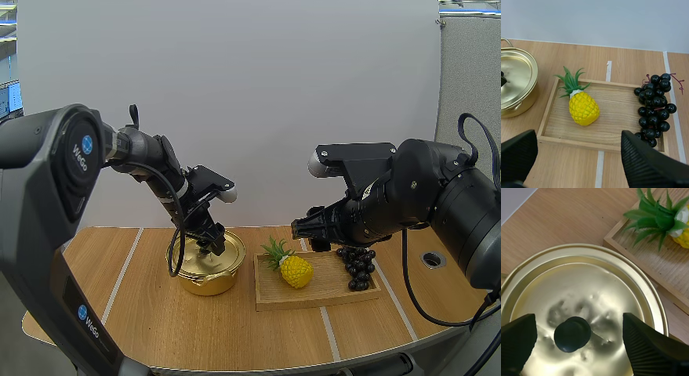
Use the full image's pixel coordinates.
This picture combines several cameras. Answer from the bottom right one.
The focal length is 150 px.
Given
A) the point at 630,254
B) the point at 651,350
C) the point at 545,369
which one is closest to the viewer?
the point at 651,350

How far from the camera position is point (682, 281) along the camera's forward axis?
0.682 feet

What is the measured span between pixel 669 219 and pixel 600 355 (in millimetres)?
162

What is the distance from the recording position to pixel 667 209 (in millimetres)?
175

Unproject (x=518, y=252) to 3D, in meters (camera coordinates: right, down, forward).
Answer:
(-0.118, -0.046, 0.234)

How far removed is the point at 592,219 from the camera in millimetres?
236

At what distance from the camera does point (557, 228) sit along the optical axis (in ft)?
0.78

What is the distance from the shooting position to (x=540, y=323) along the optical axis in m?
0.14

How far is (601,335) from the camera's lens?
13.8cm

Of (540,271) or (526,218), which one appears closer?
(540,271)

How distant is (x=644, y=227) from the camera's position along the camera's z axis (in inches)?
7.08

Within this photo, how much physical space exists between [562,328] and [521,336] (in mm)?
30

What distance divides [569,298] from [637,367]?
84 mm

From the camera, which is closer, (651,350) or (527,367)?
(651,350)

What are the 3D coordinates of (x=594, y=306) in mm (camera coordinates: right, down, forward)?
(-1, 23, 143)

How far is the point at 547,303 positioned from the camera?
0.15 m

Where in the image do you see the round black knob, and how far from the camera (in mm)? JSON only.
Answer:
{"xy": [572, 334], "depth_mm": 115}

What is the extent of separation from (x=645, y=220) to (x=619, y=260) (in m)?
0.06
